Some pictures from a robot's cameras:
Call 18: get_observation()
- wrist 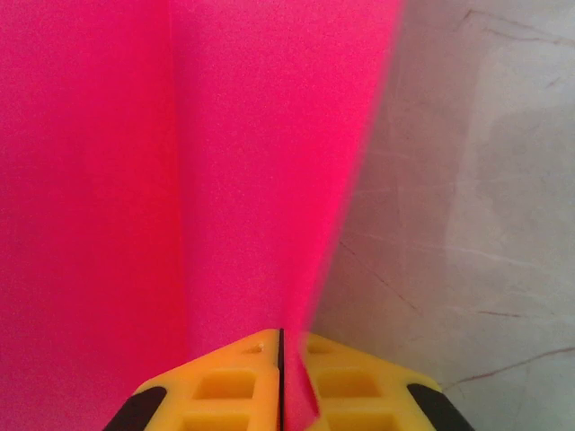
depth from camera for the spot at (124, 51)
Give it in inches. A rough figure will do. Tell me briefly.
About 5 inches from the camera.
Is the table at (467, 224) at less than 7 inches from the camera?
Yes
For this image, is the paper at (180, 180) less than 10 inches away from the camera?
Yes
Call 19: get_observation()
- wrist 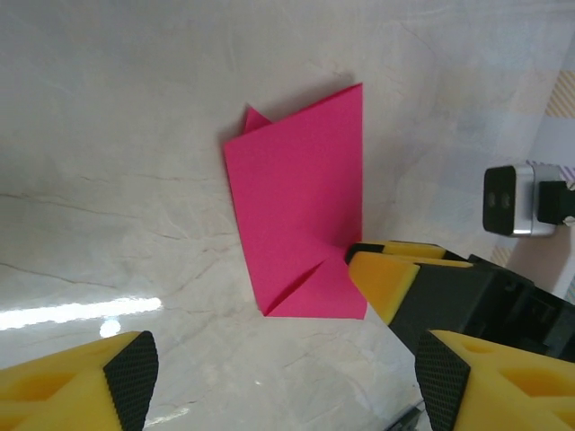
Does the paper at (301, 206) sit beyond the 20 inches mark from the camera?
No
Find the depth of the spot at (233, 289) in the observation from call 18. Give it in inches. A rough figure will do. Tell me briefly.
Around 4 inches.
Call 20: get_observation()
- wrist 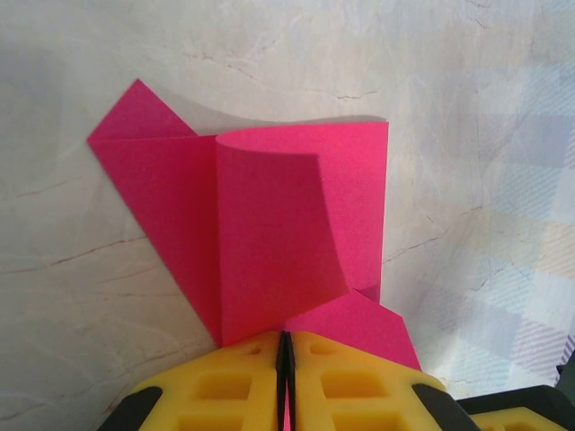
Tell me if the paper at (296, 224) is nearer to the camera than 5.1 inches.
Yes
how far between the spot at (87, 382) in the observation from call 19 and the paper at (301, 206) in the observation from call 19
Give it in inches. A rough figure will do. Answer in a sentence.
It comes to 5 inches.
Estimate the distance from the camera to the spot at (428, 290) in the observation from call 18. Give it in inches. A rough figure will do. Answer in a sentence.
The camera is 3 inches from the spot at (428, 290) in the observation from call 18.
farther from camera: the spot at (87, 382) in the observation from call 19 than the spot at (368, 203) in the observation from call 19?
No
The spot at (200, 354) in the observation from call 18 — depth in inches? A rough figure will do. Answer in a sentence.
I'd estimate 5 inches.
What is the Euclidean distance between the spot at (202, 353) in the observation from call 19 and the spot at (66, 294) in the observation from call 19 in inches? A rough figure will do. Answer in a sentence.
My estimate is 3 inches.
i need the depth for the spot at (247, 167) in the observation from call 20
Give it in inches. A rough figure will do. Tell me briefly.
Around 3 inches.
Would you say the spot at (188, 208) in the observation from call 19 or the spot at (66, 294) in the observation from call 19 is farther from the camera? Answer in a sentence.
The spot at (188, 208) in the observation from call 19 is further away.
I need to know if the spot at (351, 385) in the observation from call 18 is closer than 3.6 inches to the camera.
Yes
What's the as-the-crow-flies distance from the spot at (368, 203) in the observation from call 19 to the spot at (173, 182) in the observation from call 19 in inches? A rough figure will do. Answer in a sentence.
It comes to 6 inches.
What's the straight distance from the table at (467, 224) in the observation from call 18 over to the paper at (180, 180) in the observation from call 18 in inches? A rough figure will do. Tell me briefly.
Best guess: 3 inches.
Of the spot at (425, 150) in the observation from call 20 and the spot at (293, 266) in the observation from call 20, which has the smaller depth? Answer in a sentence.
The spot at (293, 266) in the observation from call 20 is nearer the lens.
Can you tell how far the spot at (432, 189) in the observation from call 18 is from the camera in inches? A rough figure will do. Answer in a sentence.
It's roughly 3 inches from the lens.
